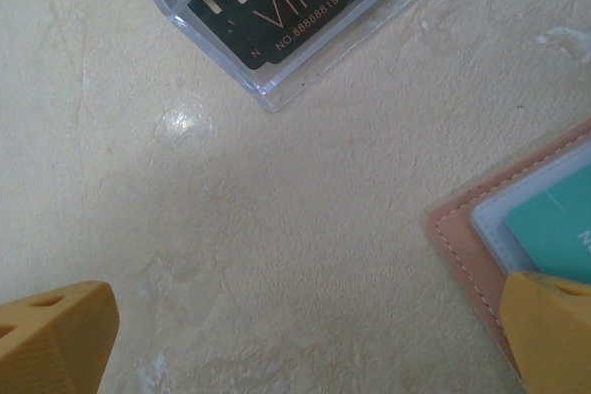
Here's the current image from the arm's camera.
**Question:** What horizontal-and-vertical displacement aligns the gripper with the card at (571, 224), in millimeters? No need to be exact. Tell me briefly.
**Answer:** Shift 63mm to the right and 17mm up.

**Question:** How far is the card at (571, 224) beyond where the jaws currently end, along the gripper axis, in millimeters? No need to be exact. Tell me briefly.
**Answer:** Something like 5mm.

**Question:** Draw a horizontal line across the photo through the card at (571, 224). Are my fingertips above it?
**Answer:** No.

